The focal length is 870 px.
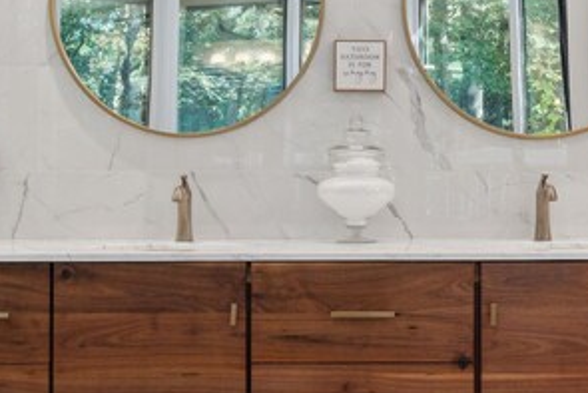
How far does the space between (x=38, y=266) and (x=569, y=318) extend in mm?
1368

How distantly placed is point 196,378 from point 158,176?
2.52 feet

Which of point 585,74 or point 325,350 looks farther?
point 585,74

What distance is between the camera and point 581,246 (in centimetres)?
247

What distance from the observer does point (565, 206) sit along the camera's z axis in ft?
8.86

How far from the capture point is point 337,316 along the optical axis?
2.24m

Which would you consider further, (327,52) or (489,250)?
(327,52)

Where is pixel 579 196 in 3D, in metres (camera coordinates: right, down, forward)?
(0.90, 0.00, 2.69)

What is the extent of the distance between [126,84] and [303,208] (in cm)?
68

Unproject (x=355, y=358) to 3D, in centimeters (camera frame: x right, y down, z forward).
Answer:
(16, 41, 224)

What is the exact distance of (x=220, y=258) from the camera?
2.27 metres

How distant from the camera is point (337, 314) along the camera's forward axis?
88.3 inches

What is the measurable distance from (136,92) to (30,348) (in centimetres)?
89

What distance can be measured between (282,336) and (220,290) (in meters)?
0.20

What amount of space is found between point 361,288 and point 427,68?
0.83 metres

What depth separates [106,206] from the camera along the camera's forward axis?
111 inches

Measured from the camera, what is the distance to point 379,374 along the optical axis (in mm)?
2236

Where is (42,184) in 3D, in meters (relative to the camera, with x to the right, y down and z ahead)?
(-0.79, -0.04, 2.82)

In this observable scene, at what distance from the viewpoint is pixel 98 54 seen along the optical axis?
110 inches

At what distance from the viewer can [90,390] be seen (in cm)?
229

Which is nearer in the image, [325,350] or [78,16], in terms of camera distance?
[325,350]
